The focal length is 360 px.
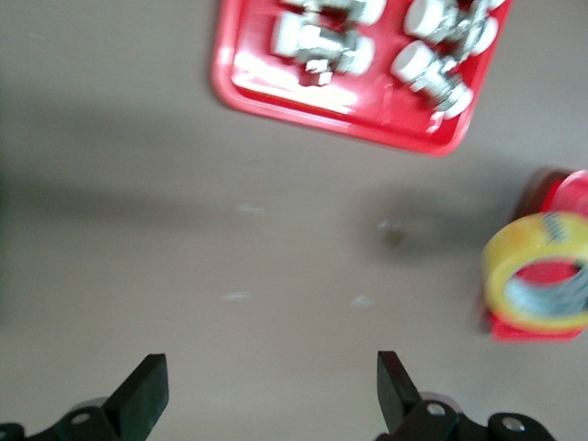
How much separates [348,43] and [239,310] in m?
0.37

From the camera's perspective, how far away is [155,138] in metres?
0.39

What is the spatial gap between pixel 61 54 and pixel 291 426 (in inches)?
25.07

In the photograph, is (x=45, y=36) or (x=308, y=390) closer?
(x=45, y=36)

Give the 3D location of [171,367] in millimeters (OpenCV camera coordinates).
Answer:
(-180, 204, 507)

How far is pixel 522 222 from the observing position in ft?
1.31

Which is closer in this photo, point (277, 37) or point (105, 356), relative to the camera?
point (277, 37)

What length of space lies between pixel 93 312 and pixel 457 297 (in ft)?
1.89

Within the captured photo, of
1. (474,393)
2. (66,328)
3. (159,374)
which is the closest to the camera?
(159,374)

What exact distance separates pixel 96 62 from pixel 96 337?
12.98 inches

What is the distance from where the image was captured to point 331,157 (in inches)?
18.33

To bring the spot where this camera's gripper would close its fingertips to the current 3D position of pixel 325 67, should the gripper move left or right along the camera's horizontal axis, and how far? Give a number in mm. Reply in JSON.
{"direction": "right", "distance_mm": 42}

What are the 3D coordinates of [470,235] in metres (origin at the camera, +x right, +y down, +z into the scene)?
(0.291, 0.019, 0.592)

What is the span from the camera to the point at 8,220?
1.240ft

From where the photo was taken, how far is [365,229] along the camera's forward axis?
52.3cm

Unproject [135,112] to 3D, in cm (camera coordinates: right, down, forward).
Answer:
(-17.2, -11.9, 37.7)

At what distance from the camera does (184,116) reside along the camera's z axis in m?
0.39

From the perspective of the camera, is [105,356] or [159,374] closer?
[159,374]

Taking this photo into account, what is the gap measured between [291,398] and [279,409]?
0.092ft

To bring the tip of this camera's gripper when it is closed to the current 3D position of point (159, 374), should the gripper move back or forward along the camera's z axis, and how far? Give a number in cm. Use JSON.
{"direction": "back", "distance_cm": 2.2}

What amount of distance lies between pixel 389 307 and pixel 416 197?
0.19 m

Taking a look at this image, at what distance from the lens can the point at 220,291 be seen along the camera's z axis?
0.49 m

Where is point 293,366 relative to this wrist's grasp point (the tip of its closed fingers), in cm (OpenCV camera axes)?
(0.5, 16.8, 41.3)

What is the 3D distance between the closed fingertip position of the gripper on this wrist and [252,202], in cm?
30.8

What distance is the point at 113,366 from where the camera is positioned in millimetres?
478

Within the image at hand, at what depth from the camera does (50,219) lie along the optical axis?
38.9 centimetres

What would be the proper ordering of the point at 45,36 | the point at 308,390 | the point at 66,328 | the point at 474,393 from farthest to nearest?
the point at 474,393 → the point at 308,390 → the point at 66,328 → the point at 45,36
